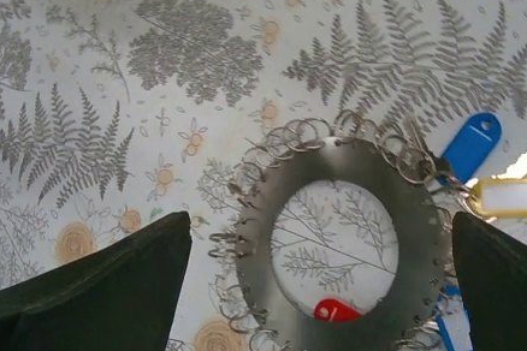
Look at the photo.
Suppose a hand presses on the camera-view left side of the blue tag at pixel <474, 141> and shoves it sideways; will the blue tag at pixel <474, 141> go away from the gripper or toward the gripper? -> away from the gripper
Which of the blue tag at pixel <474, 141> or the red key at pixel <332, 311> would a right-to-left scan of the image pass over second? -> the red key
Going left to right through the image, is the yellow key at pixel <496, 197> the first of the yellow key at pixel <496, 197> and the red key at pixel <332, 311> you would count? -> no
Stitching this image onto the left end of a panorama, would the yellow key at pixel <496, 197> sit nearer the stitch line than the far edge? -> yes
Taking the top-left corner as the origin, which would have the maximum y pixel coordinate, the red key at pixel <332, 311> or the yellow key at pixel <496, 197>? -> the red key
